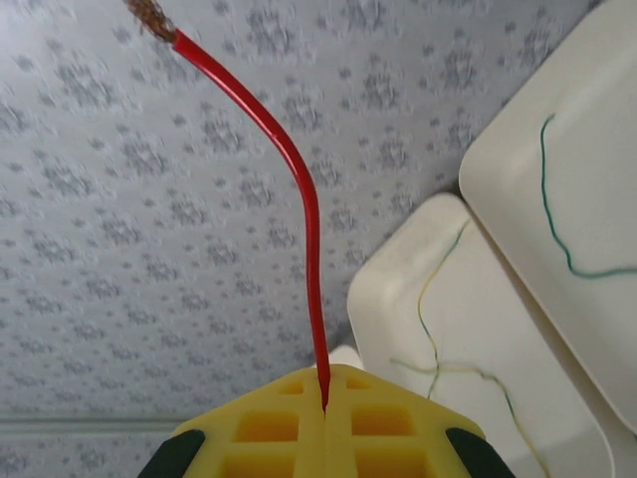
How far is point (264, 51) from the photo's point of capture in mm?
359

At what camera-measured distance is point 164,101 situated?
1.227 feet

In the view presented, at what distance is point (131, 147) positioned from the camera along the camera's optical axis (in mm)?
402

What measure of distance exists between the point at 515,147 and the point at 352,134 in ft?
0.675

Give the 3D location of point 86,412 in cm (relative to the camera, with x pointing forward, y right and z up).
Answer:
(79.0, -48.0, -35.6)

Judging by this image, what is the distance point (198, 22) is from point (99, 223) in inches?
10.46

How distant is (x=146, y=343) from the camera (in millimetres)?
658

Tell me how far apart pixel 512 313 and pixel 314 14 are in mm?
394

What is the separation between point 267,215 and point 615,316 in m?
0.394

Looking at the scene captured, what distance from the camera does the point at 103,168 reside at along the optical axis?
41.2 centimetres

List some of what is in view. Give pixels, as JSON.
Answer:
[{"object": "red cable", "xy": [312, 204]}, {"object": "yellow-green wire", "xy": [420, 303]}, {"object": "green wire", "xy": [549, 216]}]

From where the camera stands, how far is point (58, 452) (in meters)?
0.747

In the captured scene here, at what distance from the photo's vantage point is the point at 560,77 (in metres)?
0.426

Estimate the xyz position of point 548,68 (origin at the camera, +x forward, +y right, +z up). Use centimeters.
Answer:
(42.2, 25.1, 18.8)

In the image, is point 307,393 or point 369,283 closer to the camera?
point 307,393

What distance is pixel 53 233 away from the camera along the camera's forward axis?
458mm

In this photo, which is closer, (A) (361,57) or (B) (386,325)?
(A) (361,57)
